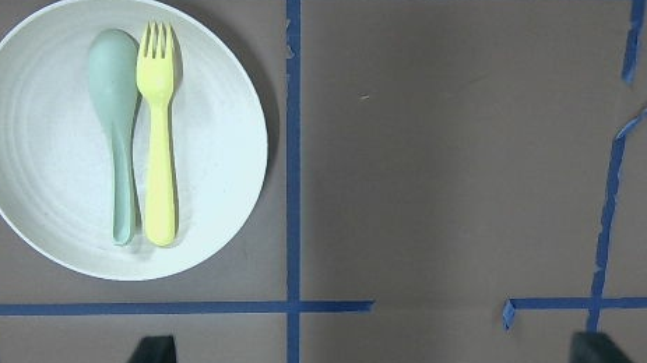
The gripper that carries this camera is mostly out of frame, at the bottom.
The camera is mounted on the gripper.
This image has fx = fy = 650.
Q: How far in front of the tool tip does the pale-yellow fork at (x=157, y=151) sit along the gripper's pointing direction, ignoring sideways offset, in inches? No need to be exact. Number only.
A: 12
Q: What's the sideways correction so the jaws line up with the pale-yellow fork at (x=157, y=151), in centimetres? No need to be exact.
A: left by 14
